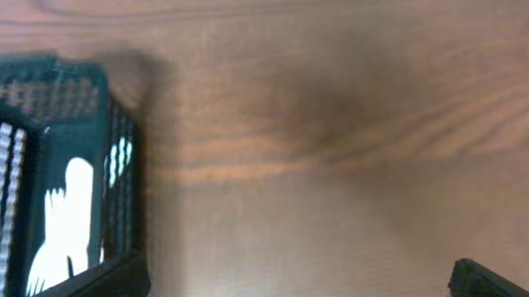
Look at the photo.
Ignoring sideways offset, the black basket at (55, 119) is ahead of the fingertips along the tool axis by 23 centimetres.
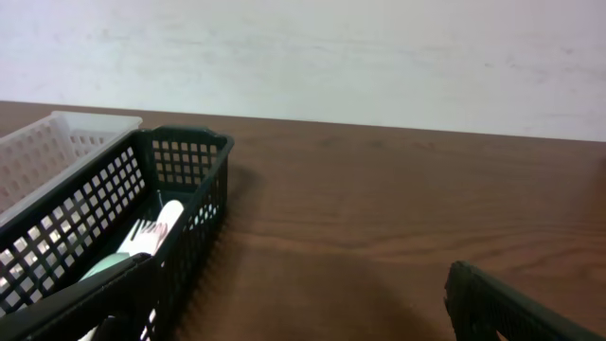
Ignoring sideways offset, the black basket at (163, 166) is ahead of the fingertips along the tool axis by 27 centimetres.
